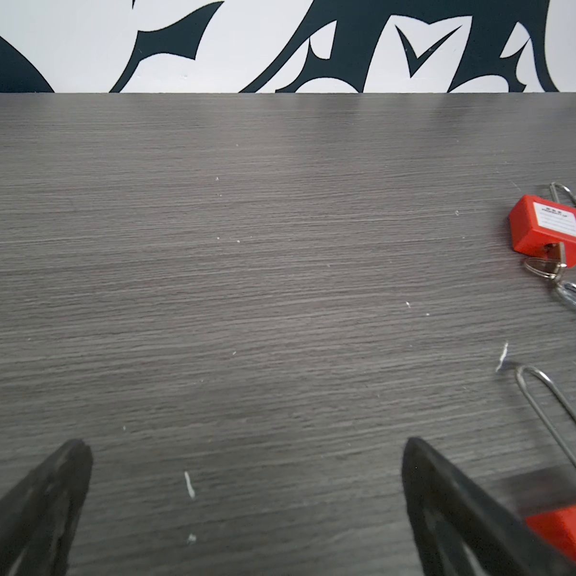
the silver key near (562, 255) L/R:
right
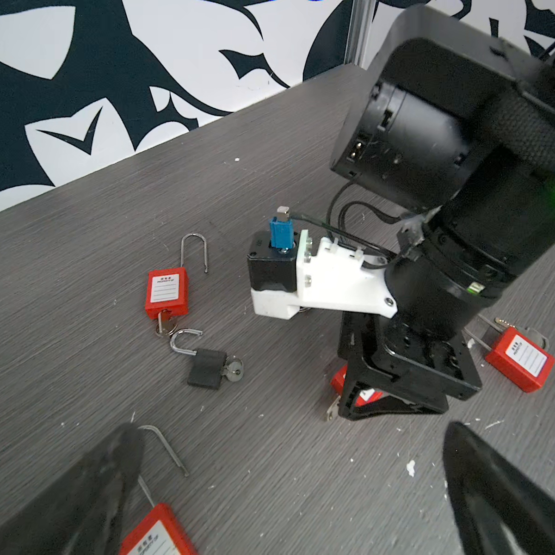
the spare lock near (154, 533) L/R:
left
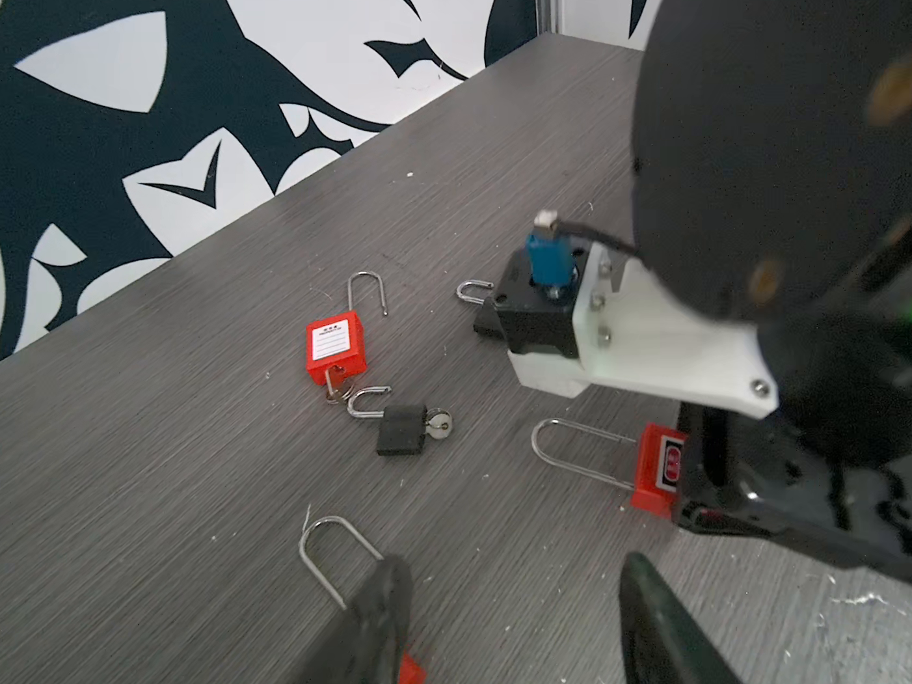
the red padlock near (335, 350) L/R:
left
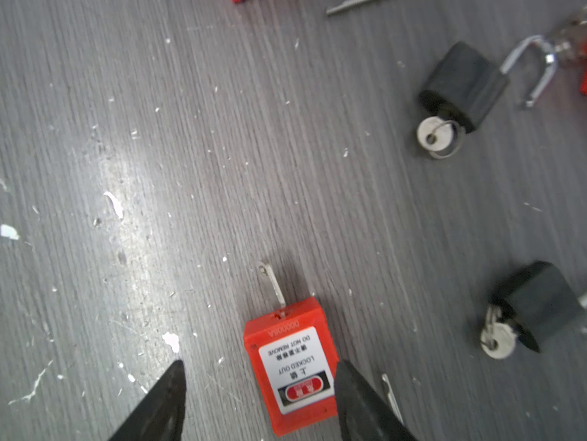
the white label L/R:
right
